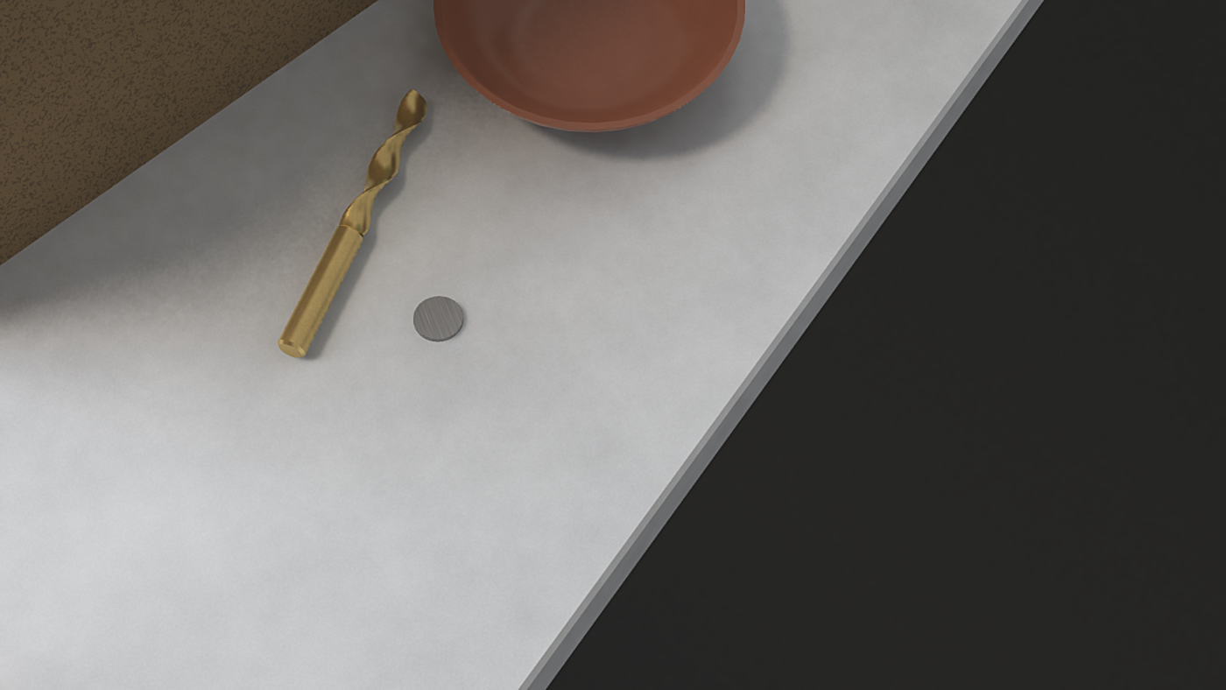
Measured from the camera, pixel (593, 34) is 72.5 cm away.
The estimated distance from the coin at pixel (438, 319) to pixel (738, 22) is 16.4 cm.
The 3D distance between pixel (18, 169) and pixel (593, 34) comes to 22.6 cm.
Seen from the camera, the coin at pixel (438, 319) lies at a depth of 66.5 cm.
